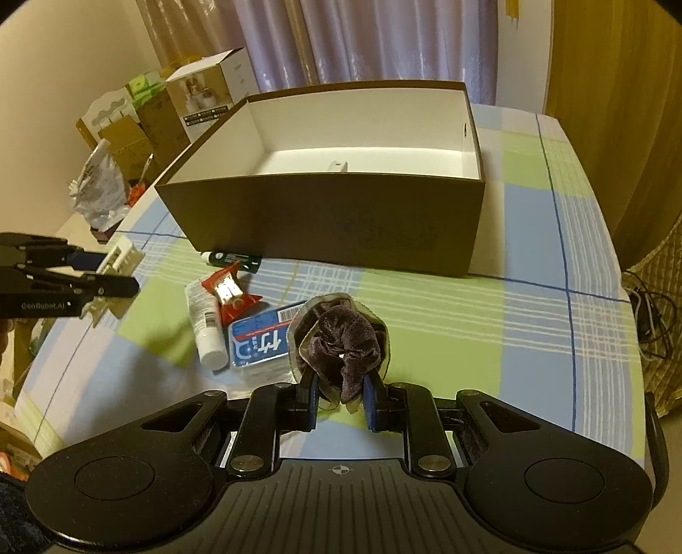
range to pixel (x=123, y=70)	1198 mm.
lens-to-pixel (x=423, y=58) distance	1116 mm.
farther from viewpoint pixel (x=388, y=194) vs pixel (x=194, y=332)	Pixel (x=194, y=332).
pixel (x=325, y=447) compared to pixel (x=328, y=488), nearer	Pixel (x=328, y=488).
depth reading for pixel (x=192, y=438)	62 mm.
